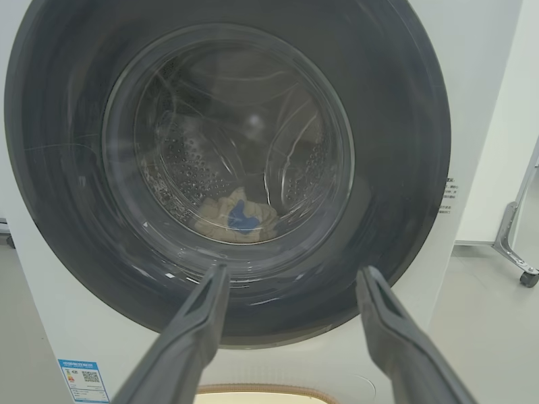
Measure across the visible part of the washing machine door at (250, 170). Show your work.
Physical size ~ 46.2 cm
Endpoints: (13, 170), (447, 170)
Size in the image = 447 - 13 = 434 px
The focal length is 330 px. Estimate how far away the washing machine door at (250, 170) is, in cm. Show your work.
Distance = focal length * physical size / size in the image = 330 * 46.2 / 434 = 35.1 cm
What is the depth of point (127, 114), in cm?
38.6
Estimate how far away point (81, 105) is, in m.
0.355
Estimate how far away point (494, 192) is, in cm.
113.6
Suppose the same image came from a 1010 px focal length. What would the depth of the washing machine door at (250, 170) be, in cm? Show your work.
Distance = focal length * physical size / size in the image = 1010 * 46.2 / 434 = 107.5 cm
